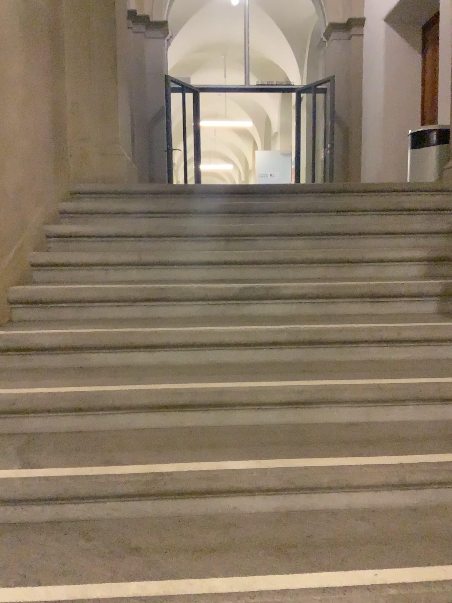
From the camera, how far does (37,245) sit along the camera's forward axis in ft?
8.82

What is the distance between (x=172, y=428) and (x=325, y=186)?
2.32 metres

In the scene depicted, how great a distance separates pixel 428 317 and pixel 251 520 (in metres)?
1.26

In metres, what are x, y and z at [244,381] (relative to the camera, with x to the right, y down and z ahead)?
(0.08, 0.33, 1.91)

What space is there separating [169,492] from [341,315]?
3.83 ft

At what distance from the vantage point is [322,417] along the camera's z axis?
1790mm

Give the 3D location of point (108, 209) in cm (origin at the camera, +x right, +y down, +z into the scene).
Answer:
(-73, -53, 315)

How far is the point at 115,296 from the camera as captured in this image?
2.38 meters

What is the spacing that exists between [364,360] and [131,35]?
3.23 m

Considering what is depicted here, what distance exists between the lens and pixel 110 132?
12.4 feet

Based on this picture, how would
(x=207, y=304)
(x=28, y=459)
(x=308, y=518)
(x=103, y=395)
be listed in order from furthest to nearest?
(x=207, y=304) → (x=103, y=395) → (x=28, y=459) → (x=308, y=518)

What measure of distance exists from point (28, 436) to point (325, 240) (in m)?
1.91

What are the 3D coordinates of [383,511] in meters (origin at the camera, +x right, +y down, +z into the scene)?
(0.47, 0.65, 1.50)

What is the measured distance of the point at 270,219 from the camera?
10.3 ft

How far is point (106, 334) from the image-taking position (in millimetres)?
2141

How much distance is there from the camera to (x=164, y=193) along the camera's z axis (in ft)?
11.2

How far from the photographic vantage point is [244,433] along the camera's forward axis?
1748 mm

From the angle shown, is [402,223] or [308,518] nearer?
[308,518]

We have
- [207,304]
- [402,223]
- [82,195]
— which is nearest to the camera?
[207,304]

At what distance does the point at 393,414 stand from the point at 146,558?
970mm

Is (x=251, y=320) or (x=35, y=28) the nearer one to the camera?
(x=251, y=320)

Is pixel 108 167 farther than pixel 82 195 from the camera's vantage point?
Yes

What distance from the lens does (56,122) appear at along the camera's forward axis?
3.12 m
